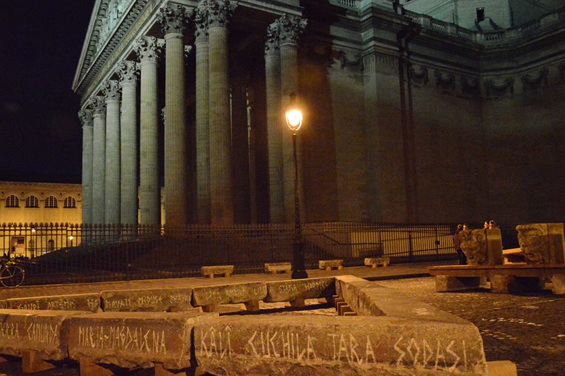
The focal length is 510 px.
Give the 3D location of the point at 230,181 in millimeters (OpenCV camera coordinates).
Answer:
(-2665, -324, 25983)

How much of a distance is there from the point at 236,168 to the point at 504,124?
75.4 feet

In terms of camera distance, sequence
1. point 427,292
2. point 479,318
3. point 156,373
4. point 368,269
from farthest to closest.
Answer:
point 368,269 > point 427,292 > point 479,318 > point 156,373

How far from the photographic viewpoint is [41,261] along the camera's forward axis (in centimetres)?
1887

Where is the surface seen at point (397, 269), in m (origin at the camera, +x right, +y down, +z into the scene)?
(4.37, 3.10, 19.44)

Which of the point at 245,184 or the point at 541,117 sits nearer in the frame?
the point at 245,184

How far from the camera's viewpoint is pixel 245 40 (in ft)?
104

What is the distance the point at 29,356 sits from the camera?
19.0 feet

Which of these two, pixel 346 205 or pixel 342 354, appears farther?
pixel 346 205

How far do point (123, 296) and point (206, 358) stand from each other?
4245 millimetres

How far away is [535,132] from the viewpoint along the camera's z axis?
133 feet

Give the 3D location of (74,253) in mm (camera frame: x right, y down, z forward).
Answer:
(-11385, 3587, 27631)

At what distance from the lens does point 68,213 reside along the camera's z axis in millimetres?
72527

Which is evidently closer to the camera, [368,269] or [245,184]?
[368,269]

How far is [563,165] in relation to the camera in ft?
127

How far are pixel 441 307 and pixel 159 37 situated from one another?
25.5 m

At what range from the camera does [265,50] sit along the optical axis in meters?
29.8

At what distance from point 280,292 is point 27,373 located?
15.8ft

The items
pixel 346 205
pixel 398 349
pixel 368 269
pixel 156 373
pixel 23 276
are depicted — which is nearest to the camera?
pixel 398 349

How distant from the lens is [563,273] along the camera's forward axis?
10.8 m

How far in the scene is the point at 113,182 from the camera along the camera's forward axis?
37.4 m

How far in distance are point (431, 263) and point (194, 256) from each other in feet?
34.7

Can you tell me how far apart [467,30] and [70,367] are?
140ft
